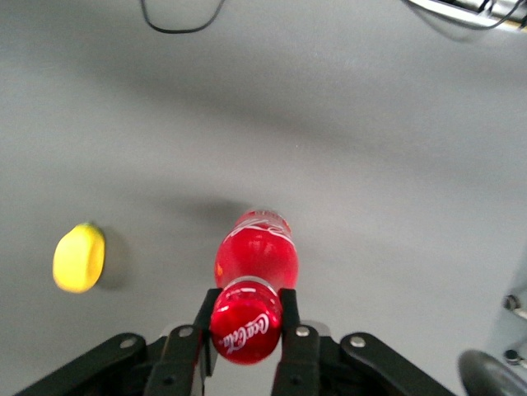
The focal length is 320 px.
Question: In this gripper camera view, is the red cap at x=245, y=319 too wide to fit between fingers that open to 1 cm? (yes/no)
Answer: yes

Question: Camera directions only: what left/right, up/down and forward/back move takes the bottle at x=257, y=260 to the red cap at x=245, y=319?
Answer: left 0.3 cm, down 1.1 cm, back 5.1 cm

